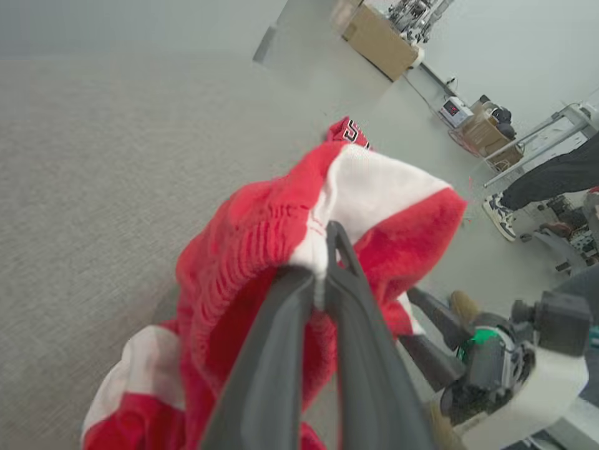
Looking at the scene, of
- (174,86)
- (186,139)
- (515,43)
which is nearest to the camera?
(186,139)

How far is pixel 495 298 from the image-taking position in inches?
52.26

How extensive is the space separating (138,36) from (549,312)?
84.3cm

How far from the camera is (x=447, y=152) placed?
2.297 metres

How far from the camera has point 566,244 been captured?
2046 millimetres

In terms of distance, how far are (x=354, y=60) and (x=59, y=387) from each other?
8.649 feet

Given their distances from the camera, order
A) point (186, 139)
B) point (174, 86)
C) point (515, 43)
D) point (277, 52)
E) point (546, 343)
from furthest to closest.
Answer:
point (515, 43)
point (277, 52)
point (174, 86)
point (186, 139)
point (546, 343)

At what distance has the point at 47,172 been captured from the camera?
0.690 ft

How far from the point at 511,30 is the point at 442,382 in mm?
3850

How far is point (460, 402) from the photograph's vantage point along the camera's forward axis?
0.214 m

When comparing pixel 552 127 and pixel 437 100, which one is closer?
pixel 552 127

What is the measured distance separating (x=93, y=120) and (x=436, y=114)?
3036mm

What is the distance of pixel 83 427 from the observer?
14.7 cm

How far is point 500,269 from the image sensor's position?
151.1cm

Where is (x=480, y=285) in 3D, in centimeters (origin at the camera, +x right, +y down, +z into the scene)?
(80.6, 26.7, 131.8)

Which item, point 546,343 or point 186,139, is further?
point 186,139

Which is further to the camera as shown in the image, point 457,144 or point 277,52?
point 457,144

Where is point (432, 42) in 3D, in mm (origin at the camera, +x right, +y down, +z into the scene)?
(1441, -1970, 3126)

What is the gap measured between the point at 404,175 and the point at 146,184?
21.6cm

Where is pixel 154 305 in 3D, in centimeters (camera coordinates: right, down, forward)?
(-9.4, 5.3, 20.1)

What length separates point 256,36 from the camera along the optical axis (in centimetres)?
98.5

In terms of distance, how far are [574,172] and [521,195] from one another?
0.290 metres

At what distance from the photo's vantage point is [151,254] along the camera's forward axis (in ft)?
0.717
